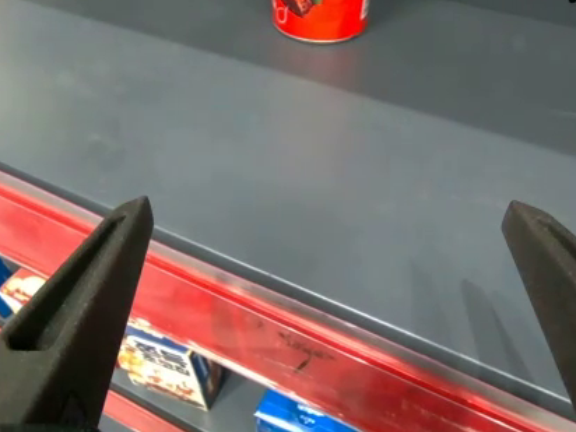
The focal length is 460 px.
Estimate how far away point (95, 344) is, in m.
0.087
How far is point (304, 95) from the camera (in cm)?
25.9
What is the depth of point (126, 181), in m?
0.210
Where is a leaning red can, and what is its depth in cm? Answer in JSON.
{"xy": [322, 9], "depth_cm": 28.4}
